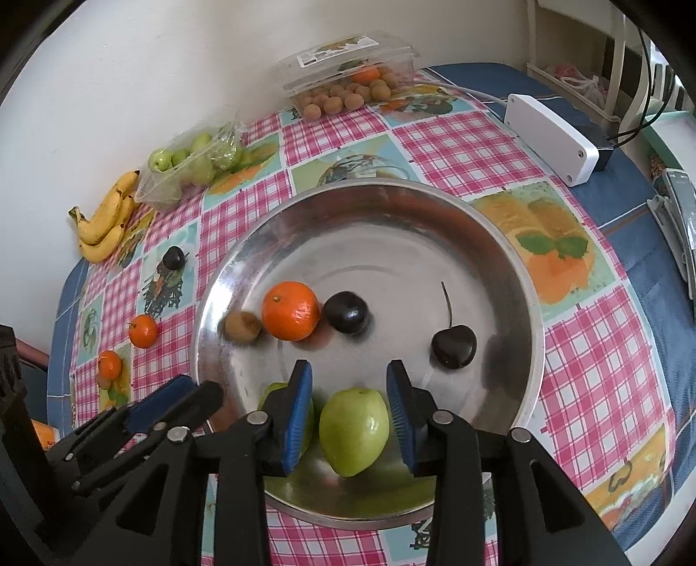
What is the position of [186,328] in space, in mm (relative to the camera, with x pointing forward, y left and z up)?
(229, 158, -28)

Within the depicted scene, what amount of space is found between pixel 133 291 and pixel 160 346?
0.126m

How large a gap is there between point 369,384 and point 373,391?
29 millimetres

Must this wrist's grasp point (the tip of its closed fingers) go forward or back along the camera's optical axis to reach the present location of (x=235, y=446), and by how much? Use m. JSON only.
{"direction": "back", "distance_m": 0.067}

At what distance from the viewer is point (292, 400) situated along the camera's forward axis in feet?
0.291

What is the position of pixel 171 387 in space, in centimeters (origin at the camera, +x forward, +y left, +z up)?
(14.4, 11.7, -5.9)

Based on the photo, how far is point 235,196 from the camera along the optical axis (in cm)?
28.1

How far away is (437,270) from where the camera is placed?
7.17 inches

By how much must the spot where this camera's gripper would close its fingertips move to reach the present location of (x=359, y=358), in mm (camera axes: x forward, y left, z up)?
(46, -7, -3)

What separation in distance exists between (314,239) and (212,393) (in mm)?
142

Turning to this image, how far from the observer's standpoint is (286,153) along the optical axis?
0.284m

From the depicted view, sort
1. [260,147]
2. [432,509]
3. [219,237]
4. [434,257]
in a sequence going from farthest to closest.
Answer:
1. [260,147]
2. [219,237]
3. [434,257]
4. [432,509]

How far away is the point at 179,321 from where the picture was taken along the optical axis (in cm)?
23.5

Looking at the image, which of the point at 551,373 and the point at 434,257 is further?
the point at 434,257

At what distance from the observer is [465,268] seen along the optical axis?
6.75 inches

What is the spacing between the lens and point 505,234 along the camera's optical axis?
7.06 inches

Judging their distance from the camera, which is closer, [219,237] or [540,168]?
[540,168]

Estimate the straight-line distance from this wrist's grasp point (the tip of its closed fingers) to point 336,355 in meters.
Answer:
0.053

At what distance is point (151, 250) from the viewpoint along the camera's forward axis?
303mm

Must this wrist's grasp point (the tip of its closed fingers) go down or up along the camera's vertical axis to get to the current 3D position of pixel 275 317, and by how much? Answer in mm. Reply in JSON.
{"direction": "up", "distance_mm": 25}

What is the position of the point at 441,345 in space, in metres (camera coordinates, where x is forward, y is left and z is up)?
(0.147, -0.055, -0.027)

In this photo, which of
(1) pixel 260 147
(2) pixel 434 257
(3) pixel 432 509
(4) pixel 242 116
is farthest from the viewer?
(4) pixel 242 116

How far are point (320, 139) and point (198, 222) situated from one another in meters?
0.182

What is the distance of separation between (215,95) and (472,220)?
0.439 meters

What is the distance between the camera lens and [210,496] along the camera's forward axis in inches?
6.21

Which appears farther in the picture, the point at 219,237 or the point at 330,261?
the point at 219,237

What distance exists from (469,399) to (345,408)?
0.254ft
